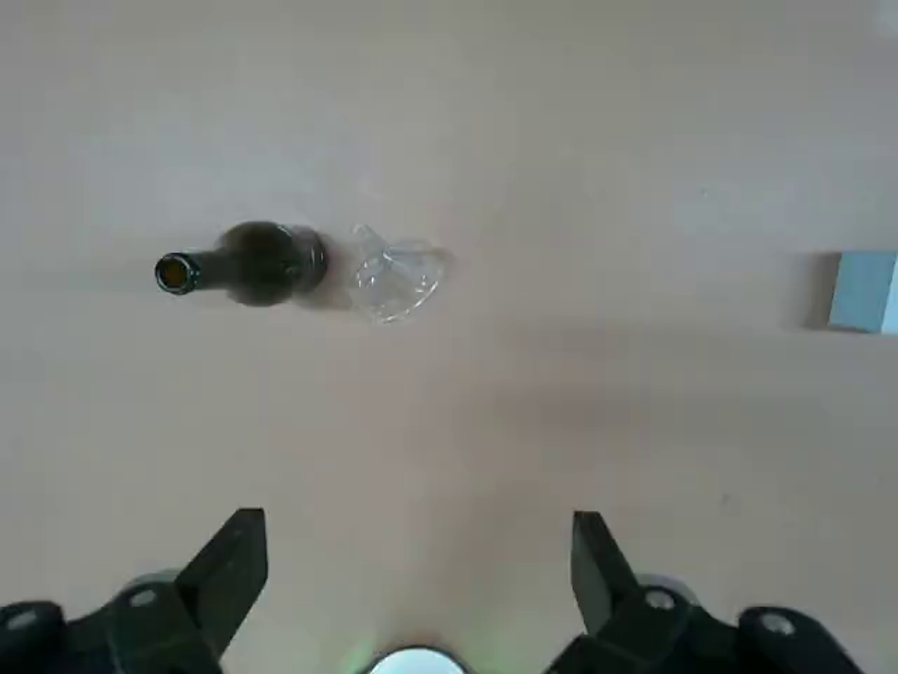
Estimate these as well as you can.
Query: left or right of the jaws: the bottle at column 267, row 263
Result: left
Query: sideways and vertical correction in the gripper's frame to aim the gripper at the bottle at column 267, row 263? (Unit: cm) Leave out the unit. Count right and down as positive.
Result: -16.6, -8.1
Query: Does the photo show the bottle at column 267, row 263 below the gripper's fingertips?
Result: no
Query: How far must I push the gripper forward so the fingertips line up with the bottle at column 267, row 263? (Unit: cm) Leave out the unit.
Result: 35.2
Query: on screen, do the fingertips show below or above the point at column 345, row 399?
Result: below
